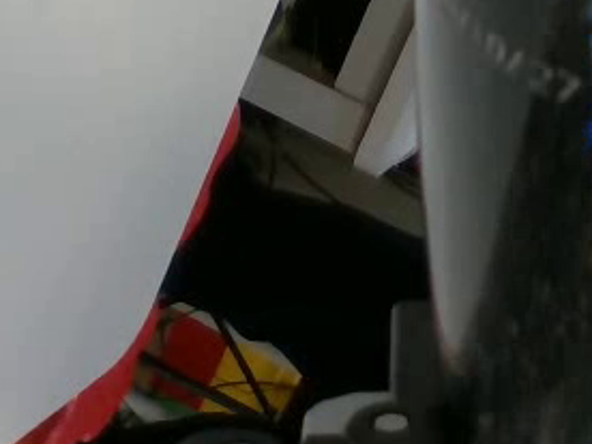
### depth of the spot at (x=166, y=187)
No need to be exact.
63cm.

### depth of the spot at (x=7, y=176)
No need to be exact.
45cm.

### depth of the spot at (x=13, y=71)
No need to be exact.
41cm.

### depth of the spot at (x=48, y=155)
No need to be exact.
47cm.

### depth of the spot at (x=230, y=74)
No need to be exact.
64cm.

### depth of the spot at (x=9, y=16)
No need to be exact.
39cm.

